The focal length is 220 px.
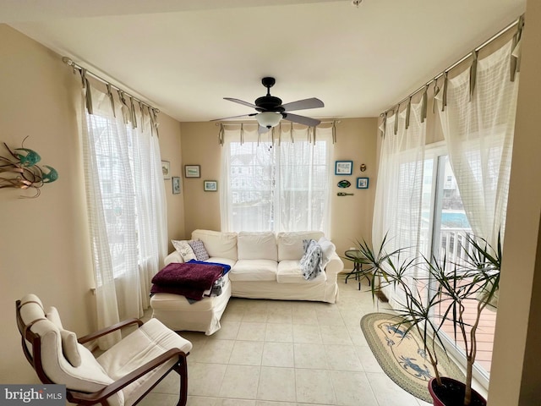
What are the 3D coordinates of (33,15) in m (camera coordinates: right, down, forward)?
(-1.14, -0.90, 1.06)

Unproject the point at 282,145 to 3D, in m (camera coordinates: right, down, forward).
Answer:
(0.20, -0.95, 3.68)

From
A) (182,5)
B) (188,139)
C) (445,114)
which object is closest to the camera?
(182,5)

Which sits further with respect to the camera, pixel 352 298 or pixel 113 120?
pixel 352 298

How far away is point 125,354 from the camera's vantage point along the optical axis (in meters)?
1.62

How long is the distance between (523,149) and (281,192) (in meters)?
3.01

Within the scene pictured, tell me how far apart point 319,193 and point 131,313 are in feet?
10.0

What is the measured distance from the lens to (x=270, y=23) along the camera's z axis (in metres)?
1.44

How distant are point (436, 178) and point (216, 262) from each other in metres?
2.90

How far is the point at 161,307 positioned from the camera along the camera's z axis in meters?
2.34

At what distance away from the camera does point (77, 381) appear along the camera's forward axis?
1.15 meters

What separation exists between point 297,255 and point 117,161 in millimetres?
2663

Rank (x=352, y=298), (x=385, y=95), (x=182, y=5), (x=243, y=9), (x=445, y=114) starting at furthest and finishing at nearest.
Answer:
1. (x=352, y=298)
2. (x=385, y=95)
3. (x=445, y=114)
4. (x=243, y=9)
5. (x=182, y=5)

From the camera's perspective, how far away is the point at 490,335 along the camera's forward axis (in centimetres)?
216

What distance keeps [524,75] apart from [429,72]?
5.16ft

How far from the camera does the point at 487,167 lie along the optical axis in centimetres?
147

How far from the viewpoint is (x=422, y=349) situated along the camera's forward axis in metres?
2.19

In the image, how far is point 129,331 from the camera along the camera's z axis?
8.05ft

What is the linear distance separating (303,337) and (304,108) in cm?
232

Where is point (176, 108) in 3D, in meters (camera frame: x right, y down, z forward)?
(-1.34, -1.34, 3.14)

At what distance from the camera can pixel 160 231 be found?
10.0 feet

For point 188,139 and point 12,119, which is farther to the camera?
point 188,139

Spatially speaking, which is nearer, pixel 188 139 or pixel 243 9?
pixel 243 9
